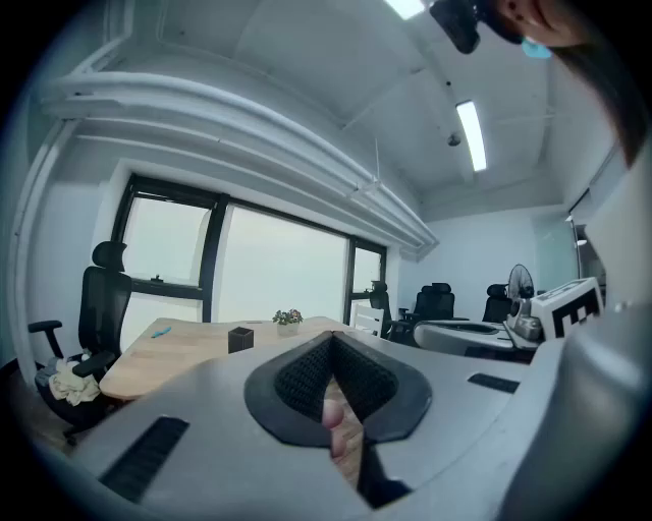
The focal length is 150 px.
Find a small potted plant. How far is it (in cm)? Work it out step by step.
Position in the image: (288, 321)
Edge pixels: (273, 322), (301, 322)
Span in pixels = 301 - 273 = 28 px
Actual span ~ 18.4 cm
Distance = focal length * actual span / span in pixels = 150 * 18.4 / 28 = 98.6 cm
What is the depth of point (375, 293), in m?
1.88
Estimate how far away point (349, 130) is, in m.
1.75
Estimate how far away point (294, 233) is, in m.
1.71
